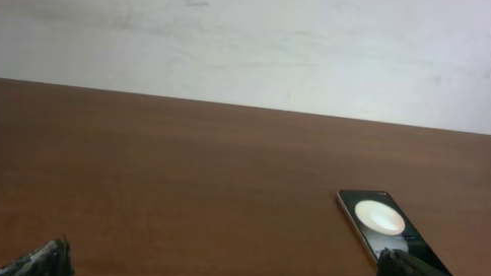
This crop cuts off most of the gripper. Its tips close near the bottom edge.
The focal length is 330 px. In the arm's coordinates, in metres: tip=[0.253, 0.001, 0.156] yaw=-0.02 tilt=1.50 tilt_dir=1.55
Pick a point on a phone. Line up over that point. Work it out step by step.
Phone: pixel (382, 224)
Where the gripper would land: below the image
Error right in the image ≈ 0.195 m
Error up in the image ≈ 0.218 m
Image right, in the arm's axes = (cos(yaw), sin(yaw)) = (cos(-0.02), sin(-0.02)) = (1.000, -0.020)
Image up, in the arm's axes = (-sin(yaw), cos(yaw)) = (0.020, 1.000)
Move = error right × image right + error up × image up = 0.195 × (1.000, -0.020) + 0.218 × (0.020, 1.000) = (0.199, 0.214) m
New position = tip + move = (0.253, 0.001) + (0.199, 0.214) = (0.452, 0.215) m
Length of the move = √(0.199² + 0.214²) = 0.292 m
Lined up before the move (within 0.02 m)? 0.292 ≥ 0.02, so no
